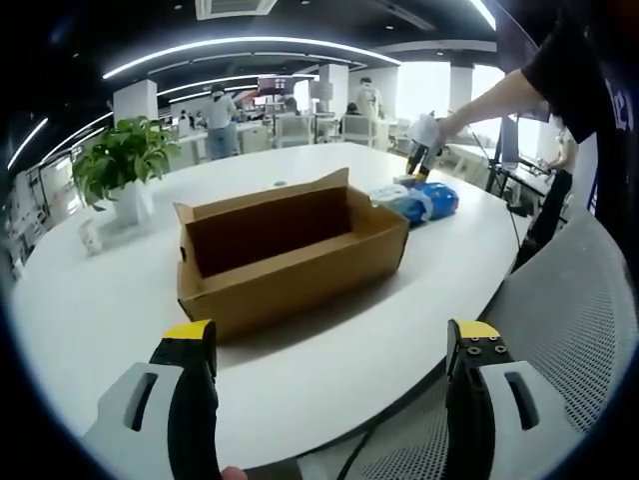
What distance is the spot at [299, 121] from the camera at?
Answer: around 102.9 inches
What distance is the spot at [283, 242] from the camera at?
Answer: around 13.8 inches
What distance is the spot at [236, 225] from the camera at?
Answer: around 11.8 inches
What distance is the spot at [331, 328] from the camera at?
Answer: around 9.3 inches
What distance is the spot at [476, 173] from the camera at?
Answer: around 73.9 inches
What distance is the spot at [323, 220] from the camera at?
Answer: around 15.0 inches
